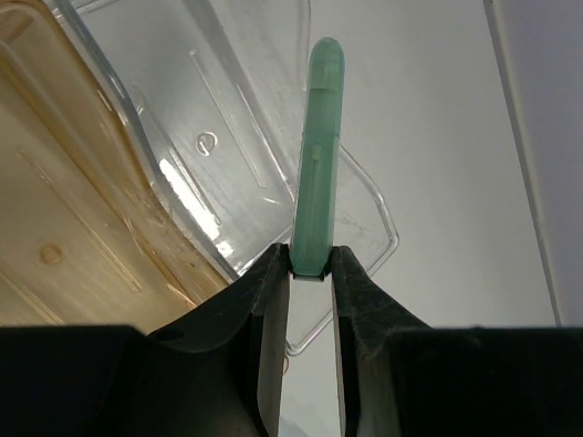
Q: The green highlighter near (x=313, y=235) — real length, in inches?
A: I'd put the green highlighter near (x=313, y=235) at 3 inches.
Q: distance camera the green highlighter near (x=313, y=235)
Report lengths in inches.
A: I'd say 5 inches.
Q: Determine whether the green highlighter near (x=313, y=235) is wider than 1 inch. (Y/N)
A: N
